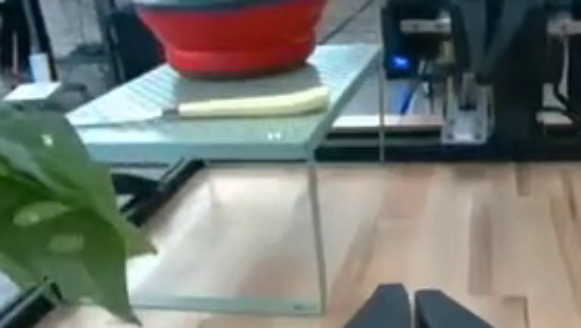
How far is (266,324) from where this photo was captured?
18.90 inches

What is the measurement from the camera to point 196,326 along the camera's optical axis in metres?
0.489

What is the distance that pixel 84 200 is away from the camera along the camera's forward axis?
0.285 metres

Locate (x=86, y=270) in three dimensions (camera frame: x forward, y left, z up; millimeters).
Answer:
(280, 83, -44)

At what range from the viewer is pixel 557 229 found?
21.71 inches

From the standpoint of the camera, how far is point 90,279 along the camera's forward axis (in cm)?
28.2

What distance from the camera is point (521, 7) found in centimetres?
48.1

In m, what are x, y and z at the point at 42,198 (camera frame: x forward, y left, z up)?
(0.282, 0.100, -0.014)

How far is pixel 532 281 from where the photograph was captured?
491mm

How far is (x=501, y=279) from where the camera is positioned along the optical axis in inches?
19.53

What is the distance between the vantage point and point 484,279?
1.647 feet
